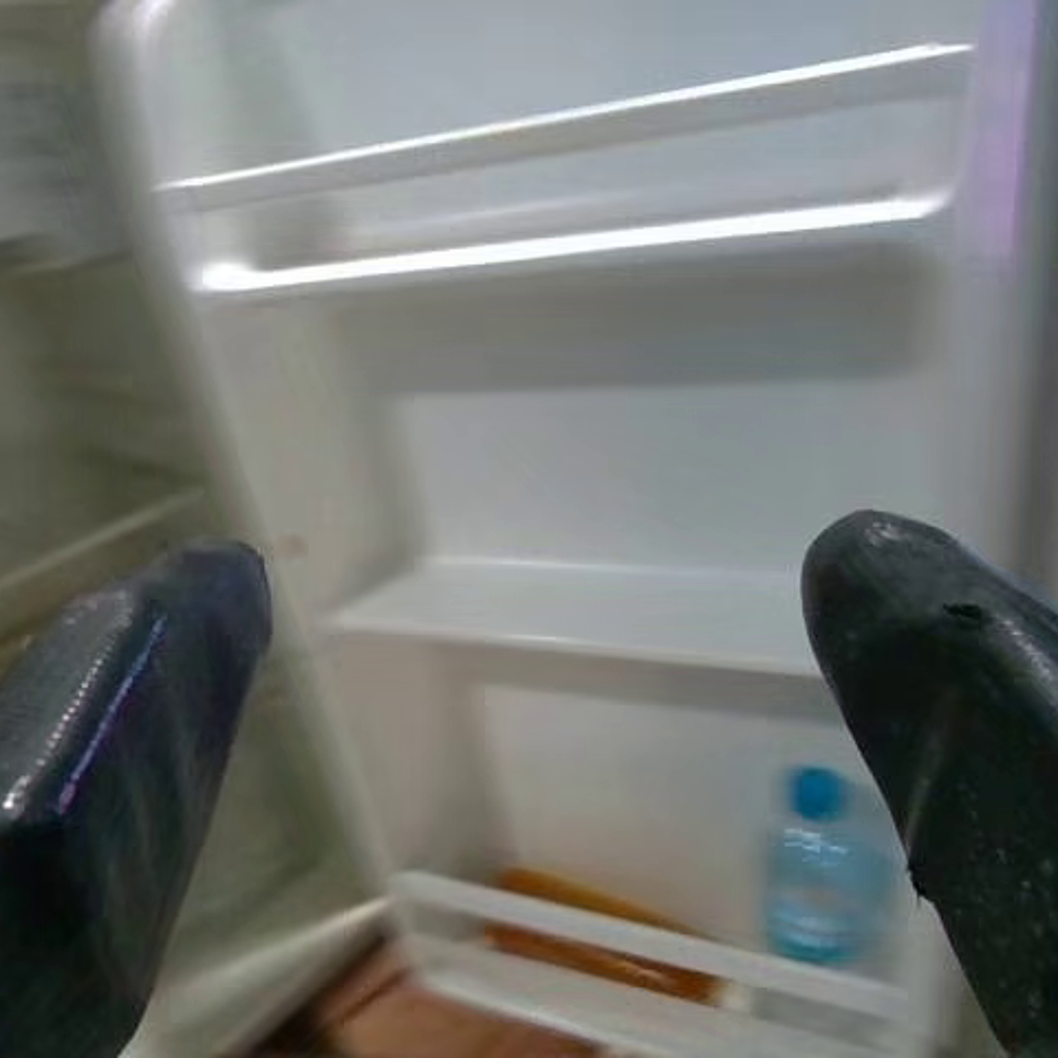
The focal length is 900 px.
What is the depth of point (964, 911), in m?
0.074
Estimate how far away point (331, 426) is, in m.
0.497
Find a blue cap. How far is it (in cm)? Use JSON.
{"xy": [816, 787], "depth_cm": 48.7}
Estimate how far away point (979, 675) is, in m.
0.069
